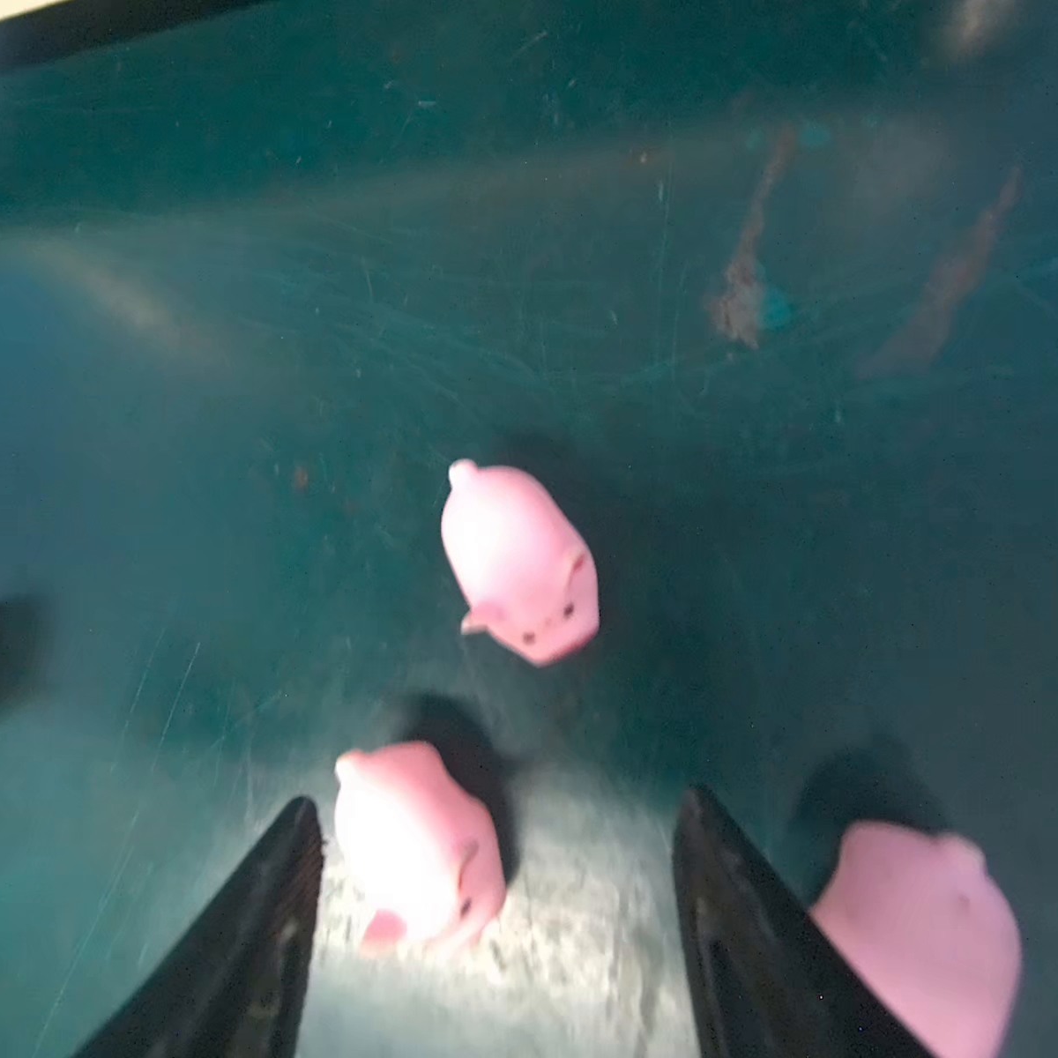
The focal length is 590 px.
The pink pig at <516, 548> measures three centimetres across.
The actual distance between the pink pig at <516, 548> and the corner pig at <915, 916> is close to ten centimetres.
